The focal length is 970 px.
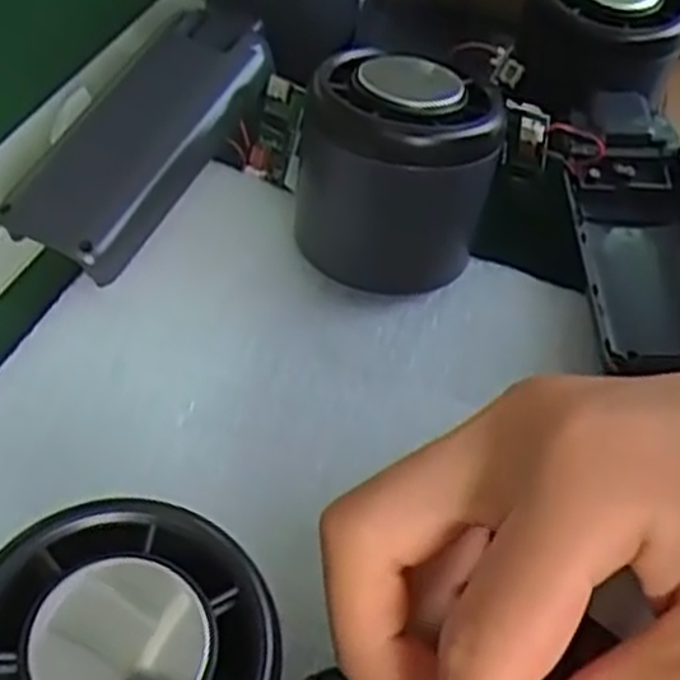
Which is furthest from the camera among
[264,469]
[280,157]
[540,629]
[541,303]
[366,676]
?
[280,157]

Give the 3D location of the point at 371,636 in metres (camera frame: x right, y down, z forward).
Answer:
(0.006, 0.056, 0.184)

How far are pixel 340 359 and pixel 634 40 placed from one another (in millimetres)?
144

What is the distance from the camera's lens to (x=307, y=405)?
0.266 meters

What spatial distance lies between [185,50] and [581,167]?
0.133 meters

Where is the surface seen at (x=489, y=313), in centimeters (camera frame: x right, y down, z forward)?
(4.4, -0.8, 28.4)

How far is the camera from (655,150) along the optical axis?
1.020ft

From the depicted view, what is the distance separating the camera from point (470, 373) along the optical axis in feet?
0.888

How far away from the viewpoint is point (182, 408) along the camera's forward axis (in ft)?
0.854

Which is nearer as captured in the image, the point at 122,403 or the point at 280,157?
the point at 122,403

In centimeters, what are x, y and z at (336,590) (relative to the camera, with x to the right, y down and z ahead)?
(-0.1, 4.7, 18.4)

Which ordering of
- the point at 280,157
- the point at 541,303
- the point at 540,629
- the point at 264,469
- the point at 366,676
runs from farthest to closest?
the point at 280,157, the point at 541,303, the point at 264,469, the point at 366,676, the point at 540,629

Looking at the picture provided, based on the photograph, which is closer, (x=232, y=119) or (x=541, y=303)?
(x=541, y=303)

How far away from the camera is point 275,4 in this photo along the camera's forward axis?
0.329 m

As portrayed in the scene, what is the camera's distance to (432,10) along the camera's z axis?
0.373 metres

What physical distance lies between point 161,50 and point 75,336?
0.102m

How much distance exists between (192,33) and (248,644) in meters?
0.213

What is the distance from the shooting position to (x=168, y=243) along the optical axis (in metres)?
0.298

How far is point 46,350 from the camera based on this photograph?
0.268 metres

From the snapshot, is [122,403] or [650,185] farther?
[650,185]

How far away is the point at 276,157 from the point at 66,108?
0.079 metres

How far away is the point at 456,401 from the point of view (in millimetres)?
266

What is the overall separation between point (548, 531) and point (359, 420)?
103mm
